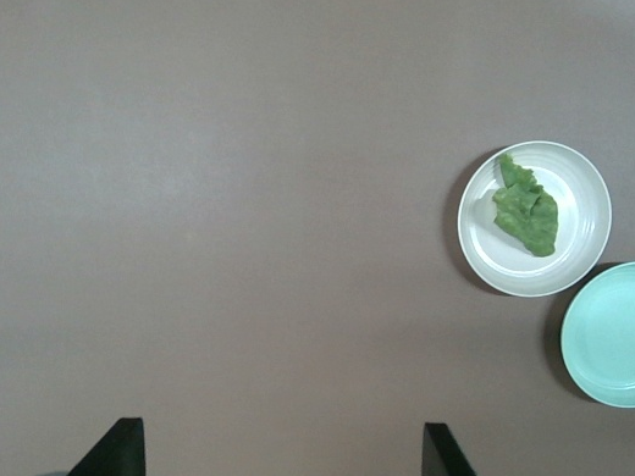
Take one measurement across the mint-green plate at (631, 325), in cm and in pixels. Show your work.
Physical size ≈ 19.6 cm
Opposite edges: (630, 263), (630, 407)
Size in the image = 407 − 263 = 144 px
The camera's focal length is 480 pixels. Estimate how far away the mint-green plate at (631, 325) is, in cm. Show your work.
Distance = focal length × physical size ÷ size in the image = 480 × 19.6 ÷ 144 = 65.3 cm
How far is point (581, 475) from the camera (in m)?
0.67
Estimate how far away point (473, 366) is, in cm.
64.4
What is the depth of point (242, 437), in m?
0.65
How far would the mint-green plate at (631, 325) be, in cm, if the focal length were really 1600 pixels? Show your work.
Distance = focal length × physical size ÷ size in the image = 1600 × 19.6 ÷ 144 = 217.8 cm
